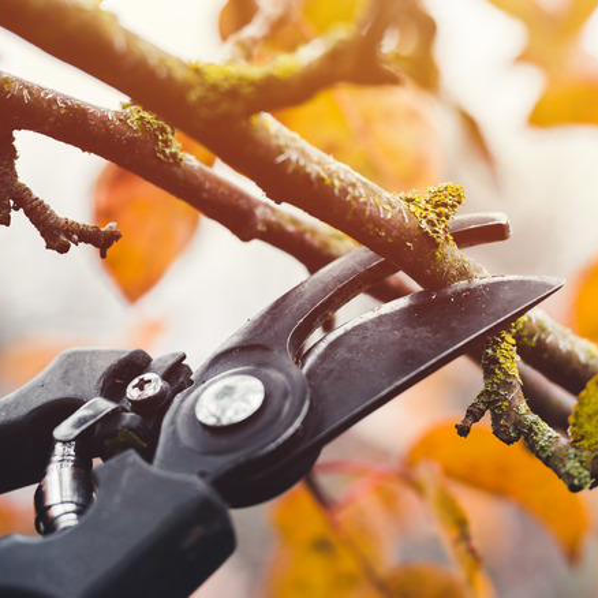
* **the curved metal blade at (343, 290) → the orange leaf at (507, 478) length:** 9.8 centimetres
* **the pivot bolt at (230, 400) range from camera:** 14.9 centimetres
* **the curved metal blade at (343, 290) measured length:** 7.0 centimetres
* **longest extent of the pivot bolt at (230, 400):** 1.5 centimetres
